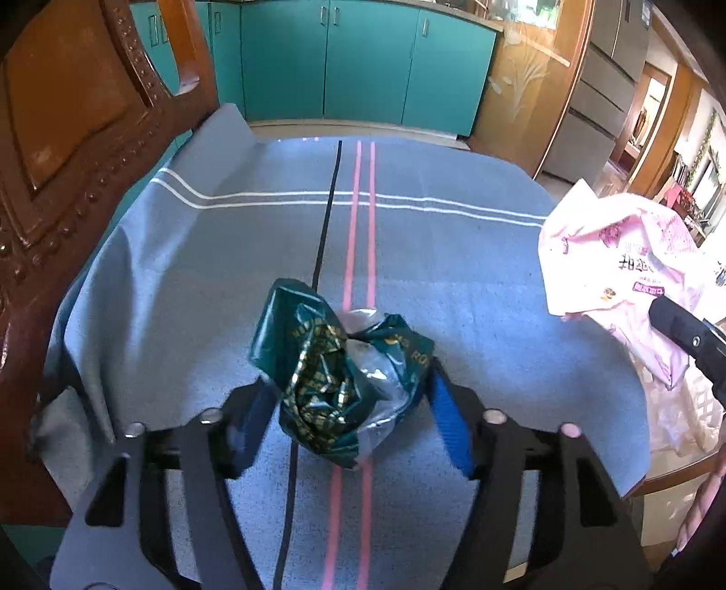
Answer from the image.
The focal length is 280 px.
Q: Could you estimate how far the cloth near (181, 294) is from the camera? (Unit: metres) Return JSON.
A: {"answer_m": 0.14}
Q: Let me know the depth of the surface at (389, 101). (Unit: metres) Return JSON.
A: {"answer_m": 1.19}
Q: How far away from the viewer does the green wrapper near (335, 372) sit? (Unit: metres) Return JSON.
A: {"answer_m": 0.09}
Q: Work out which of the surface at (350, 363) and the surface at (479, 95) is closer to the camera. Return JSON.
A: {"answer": "surface at (350, 363)"}
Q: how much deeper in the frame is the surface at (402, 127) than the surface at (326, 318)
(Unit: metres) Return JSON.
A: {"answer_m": 1.21}
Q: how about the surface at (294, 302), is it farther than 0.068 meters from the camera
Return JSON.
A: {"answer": true}
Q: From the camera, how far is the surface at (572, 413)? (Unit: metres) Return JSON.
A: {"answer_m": 0.11}
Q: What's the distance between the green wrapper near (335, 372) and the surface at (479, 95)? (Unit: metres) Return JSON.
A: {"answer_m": 1.66}
